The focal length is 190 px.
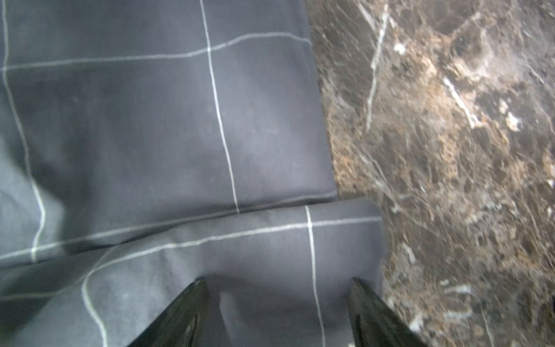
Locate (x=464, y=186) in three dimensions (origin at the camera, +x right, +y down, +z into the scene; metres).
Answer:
(0.135, 0.006, 0.139)

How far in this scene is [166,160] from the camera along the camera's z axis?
0.11m

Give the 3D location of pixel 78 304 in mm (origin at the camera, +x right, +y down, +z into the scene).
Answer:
(-93, 56, 92)

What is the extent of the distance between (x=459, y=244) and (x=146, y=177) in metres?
0.21

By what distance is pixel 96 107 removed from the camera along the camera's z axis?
0.333 ft

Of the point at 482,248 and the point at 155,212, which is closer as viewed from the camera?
the point at 155,212

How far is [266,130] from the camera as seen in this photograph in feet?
0.37

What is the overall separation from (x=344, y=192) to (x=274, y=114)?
0.06 meters

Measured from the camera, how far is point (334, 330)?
103mm

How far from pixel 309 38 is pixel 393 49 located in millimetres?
60

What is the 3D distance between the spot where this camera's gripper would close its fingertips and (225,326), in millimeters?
34

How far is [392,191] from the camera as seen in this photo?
0.13 metres

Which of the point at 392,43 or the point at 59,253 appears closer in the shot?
the point at 59,253

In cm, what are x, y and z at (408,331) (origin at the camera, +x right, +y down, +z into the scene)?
(4.3, 4.6, 6.3)

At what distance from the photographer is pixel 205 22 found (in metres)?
0.11

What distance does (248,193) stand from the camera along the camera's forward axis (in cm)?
11.3

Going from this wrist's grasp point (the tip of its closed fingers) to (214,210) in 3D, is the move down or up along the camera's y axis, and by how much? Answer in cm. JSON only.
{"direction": "up", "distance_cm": 3.3}

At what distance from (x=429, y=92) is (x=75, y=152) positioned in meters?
0.22

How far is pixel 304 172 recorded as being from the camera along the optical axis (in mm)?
119

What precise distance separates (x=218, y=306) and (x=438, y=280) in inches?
5.79

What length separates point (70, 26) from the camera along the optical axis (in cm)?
10.1

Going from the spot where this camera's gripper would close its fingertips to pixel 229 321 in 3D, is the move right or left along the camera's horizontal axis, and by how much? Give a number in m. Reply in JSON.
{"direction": "left", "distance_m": 0.024}

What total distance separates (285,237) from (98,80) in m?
0.12

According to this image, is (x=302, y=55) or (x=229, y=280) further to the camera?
(x=302, y=55)

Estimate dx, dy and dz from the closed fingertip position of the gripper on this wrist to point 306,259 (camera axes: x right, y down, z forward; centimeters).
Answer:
(1.6, -1.0, 0.8)
